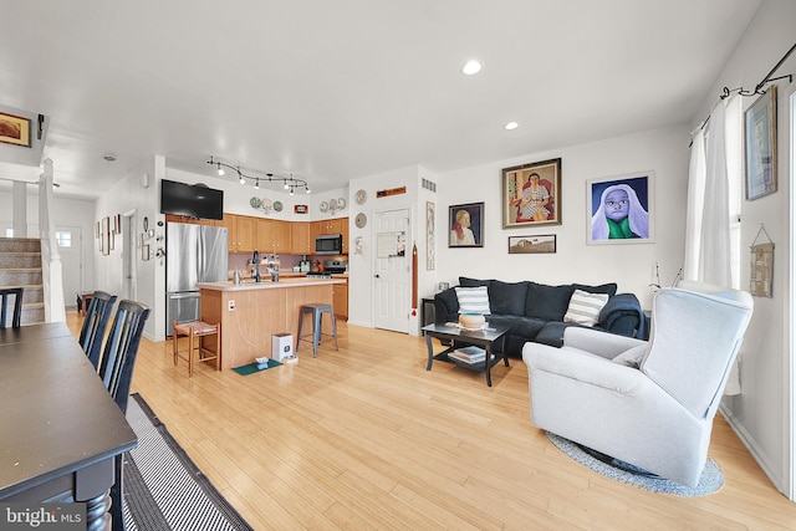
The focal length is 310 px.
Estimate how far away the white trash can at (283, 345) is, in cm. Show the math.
Opposite edges: (282, 332), (282, 362)
Physical size ≈ 34.0 cm
Size in the image = 362 - 332 = 30 px
Depth = focal length * physical size / size in the image = 310 * 34.0 / 30 = 351.3 cm
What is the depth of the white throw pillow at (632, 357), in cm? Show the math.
Opposite edges: (612, 361), (648, 343)
Physical size ≈ 23.9 cm
Size in the image = sqrt((648 - 612)^2 + (361 - 343)^2) = 40 px
Depth = focal length * physical size / size in the image = 310 * 23.9 / 40 = 185.2 cm
